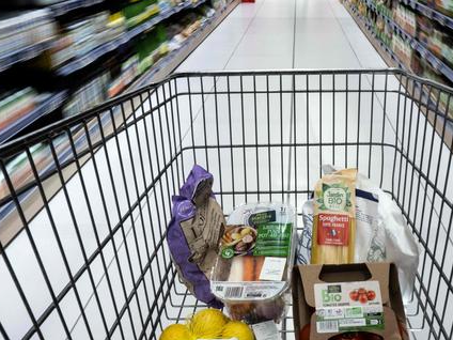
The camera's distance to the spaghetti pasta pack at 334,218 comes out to 1006 mm.
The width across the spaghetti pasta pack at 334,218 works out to 79 mm.
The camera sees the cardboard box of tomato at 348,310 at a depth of 873 mm.
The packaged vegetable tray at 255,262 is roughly 142 mm across.
